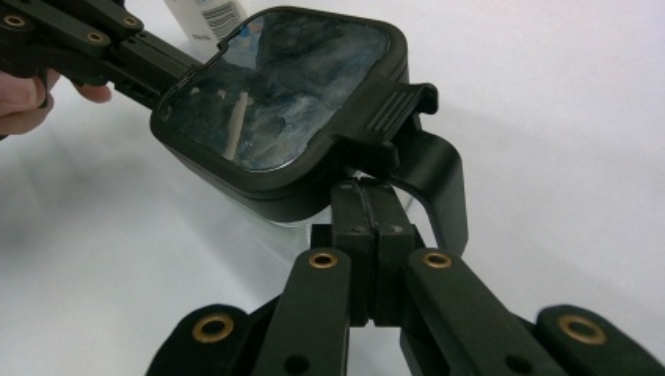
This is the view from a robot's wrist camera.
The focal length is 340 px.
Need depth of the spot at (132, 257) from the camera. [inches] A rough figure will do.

8 inches.

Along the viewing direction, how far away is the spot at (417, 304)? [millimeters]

I'd say 64 millimeters.

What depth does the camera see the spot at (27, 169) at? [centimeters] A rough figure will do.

The depth is 27 centimeters.

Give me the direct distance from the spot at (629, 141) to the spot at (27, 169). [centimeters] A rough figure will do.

That's roughly 40 centimeters.

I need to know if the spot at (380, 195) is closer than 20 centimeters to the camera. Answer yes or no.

Yes.

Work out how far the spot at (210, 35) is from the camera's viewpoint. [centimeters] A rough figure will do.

That's 26 centimeters.

